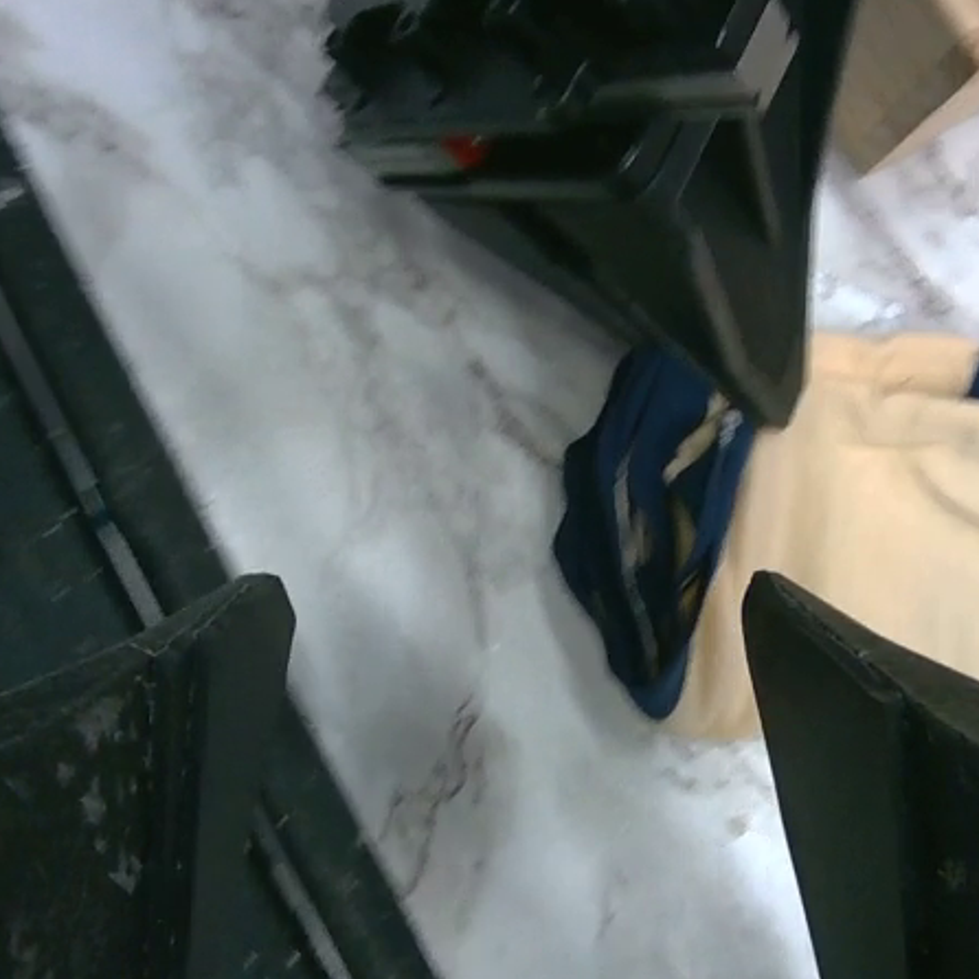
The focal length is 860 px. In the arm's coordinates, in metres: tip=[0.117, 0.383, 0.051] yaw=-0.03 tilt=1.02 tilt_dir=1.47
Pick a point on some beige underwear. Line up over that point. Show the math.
Beige underwear: pixel (909, 501)
Going straight down, the gripper lands at: (503, 599)
Offset right in the image: about 0.087 m
Offset up in the image: about 0.020 m
Image right, in the arm's axes = (cos(yaw), sin(yaw)) = (cos(-0.03), sin(-0.03)) = (1.000, -0.030)
Image up, in the arm's axes = (-sin(yaw), cos(yaw)) = (0.030, 1.000)
Move = offset right * image right + offset up * image up = 0.087 * (1.000, -0.030) + 0.020 * (0.030, 1.000) = (0.088, 0.017) m
New position = tip + move = (0.117, 0.383) + (0.088, 0.017) = (0.205, 0.400) m
Length of the move = sqrt(0.088^2 + 0.017^2) = 0.090 m
Lined up before the move (within 0.02 m)? 0.090 >= 0.02, so no
